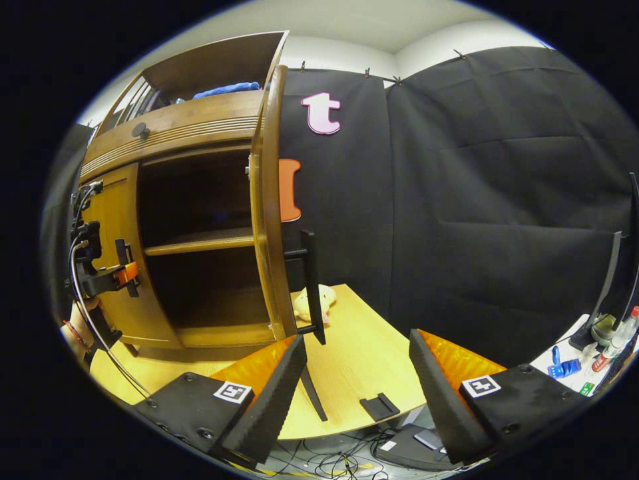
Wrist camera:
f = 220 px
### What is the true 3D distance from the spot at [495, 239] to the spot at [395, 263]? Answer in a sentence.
The 3D distance between the spot at [495, 239] and the spot at [395, 263] comes to 0.608 m.

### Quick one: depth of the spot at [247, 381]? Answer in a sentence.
The spot at [247, 381] lies at roughly 0.079 m from the camera.

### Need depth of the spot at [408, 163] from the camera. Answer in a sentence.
The camera sees the spot at [408, 163] at a depth of 0.997 m.

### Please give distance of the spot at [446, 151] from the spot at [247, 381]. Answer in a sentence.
From the spot at [446, 151] to the spot at [247, 381] it is 1.072 m.

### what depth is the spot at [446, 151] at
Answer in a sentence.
Relative to the camera, the spot at [446, 151] sits at a depth of 0.775 m.

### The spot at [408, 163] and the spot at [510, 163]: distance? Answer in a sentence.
In the real scene, the spot at [408, 163] and the spot at [510, 163] are separated by 0.562 m, point to point.

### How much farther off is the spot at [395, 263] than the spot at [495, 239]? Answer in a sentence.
From the viewpoint, the spot at [395, 263] is farther than the spot at [495, 239] by approximately 0.534 m.

